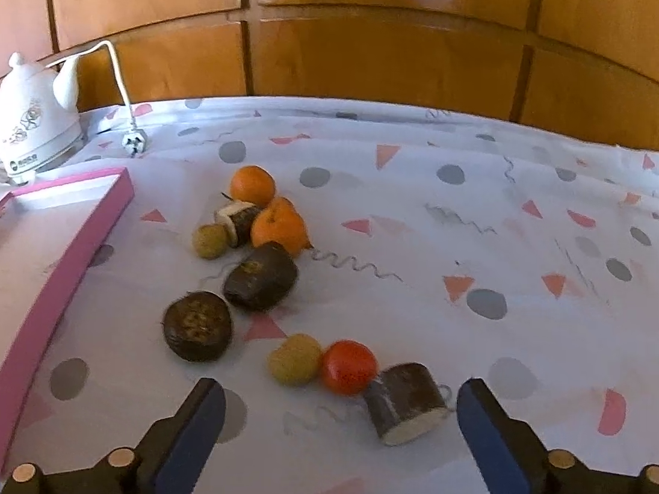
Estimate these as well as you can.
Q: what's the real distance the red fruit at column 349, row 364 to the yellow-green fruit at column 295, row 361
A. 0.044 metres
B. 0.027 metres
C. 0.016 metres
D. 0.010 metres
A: B
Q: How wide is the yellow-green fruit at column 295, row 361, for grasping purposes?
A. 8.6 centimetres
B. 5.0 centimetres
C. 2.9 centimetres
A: C
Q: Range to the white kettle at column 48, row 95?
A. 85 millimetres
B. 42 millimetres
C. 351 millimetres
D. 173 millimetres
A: C
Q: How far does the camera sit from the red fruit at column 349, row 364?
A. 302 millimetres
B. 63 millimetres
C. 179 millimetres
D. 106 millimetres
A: C
